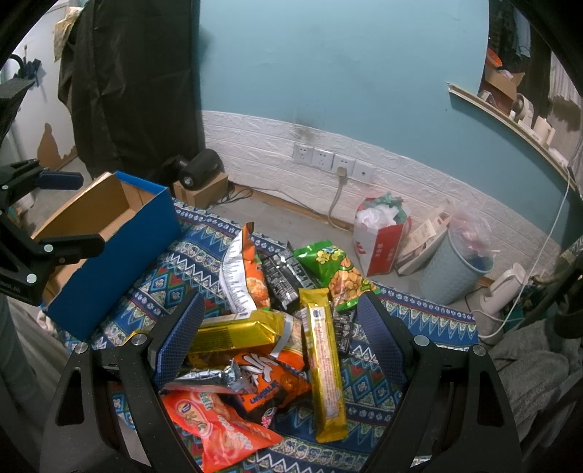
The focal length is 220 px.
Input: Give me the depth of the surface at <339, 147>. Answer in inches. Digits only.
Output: 31.0
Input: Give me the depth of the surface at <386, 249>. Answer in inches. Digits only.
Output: 28.5
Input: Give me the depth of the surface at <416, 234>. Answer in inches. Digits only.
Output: 30.0
